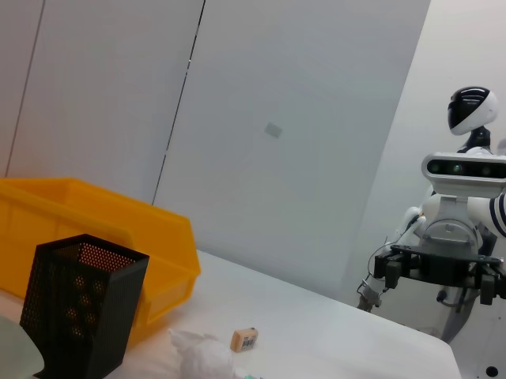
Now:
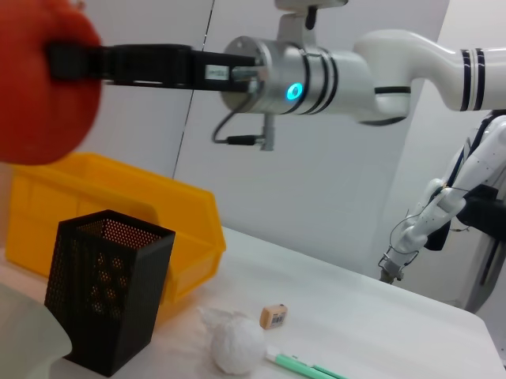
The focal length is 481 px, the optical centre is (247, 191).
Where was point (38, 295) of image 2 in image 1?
[13, 315]
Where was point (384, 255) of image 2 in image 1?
[363, 281]
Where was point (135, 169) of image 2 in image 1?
[114, 194]
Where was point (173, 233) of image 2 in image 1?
[147, 257]
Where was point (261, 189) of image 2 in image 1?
[238, 214]
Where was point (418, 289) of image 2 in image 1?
[396, 316]
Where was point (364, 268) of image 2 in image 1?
[338, 294]
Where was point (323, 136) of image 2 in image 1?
[299, 166]
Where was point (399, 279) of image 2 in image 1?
[377, 305]
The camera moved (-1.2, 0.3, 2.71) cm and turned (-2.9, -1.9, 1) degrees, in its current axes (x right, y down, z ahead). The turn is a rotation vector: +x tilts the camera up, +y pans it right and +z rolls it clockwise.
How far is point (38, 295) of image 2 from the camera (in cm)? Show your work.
In image 1: (13, 315)
Lens distortion: small
Corrected for the turn = (13, 315) rotated by (2.9, 1.9, -1) degrees = (37, 291)
Shift in y = 291 - 295 = -4 px, too small to triangulate
Depth by eye ≈ 48.1 cm
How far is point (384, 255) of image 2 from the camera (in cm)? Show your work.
In image 1: (363, 281)
Lens distortion: small
Corrected for the turn = (363, 281) rotated by (2.9, 1.9, -1) degrees = (380, 255)
Shift in x = 380 - 384 = -4 px, too small to triangulate
Depth by eye ≈ 211.2 cm
